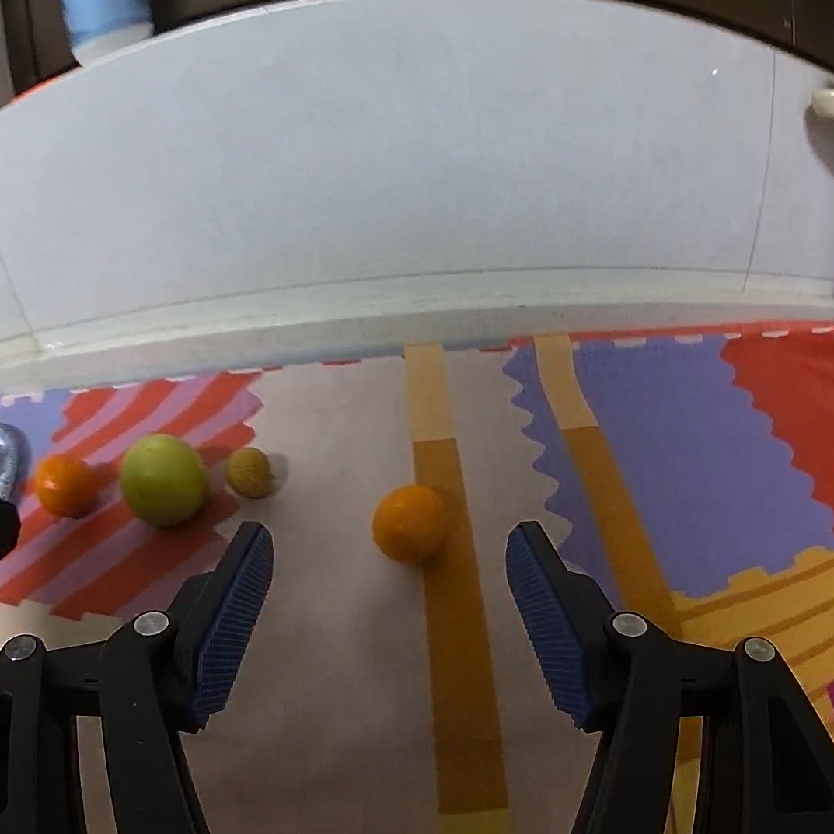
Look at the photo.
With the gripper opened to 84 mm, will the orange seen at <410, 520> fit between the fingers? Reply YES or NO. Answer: YES
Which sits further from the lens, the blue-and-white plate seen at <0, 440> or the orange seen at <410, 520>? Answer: The blue-and-white plate
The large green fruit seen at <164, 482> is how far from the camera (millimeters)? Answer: ~220 mm
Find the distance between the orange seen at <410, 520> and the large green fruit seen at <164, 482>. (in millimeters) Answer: ~124 mm
